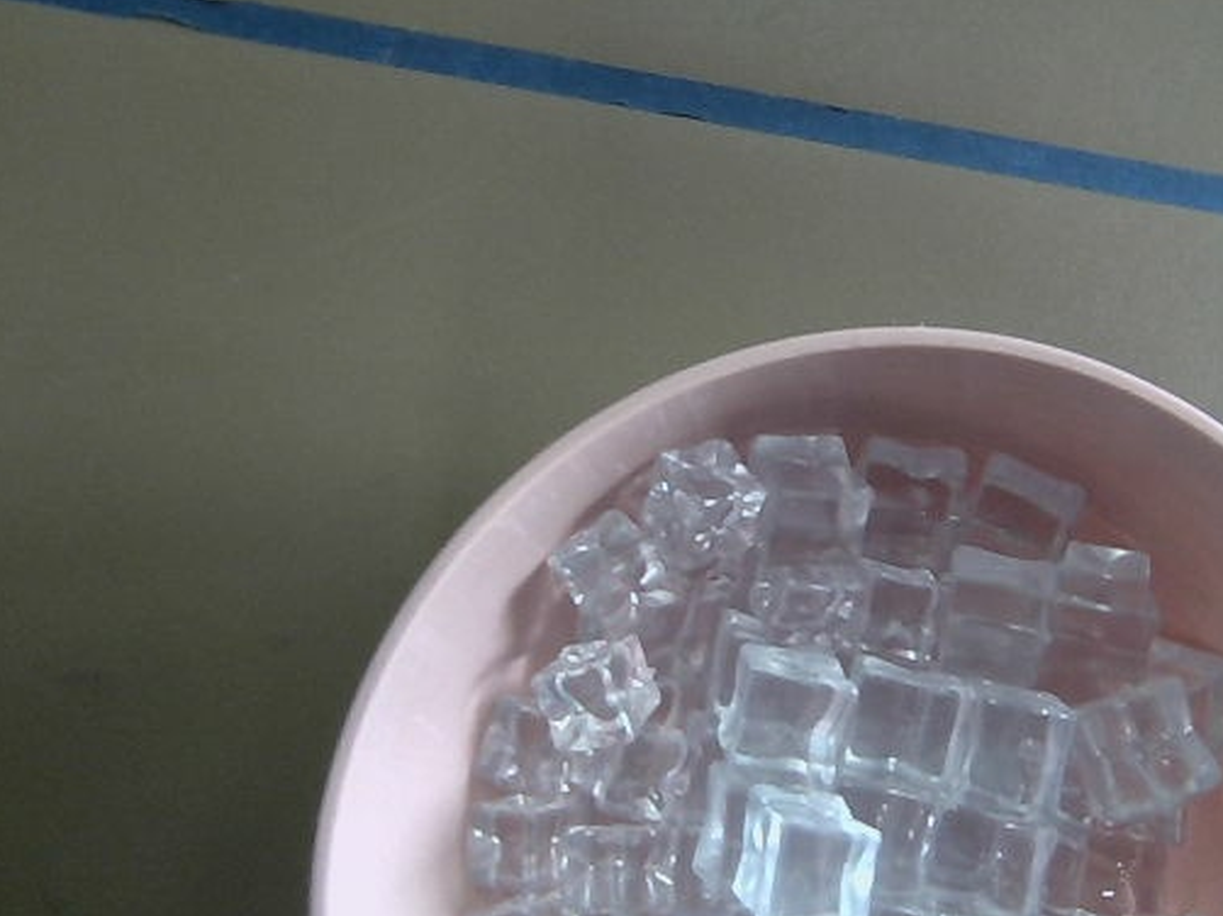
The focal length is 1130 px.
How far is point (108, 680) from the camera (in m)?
0.28
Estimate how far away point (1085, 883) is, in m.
0.25
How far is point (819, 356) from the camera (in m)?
0.20
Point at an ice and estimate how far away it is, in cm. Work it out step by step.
Position in the image: (805, 868)
Edges: (740, 858), (871, 877)
Size in the image = √((871 − 740)² + (877 − 858)²) = 132 px
Real size ≈ 2.8 cm
Depth = focal length × real size ÷ size in the image = 1130 × 2.8 ÷ 132 = 24.0 cm
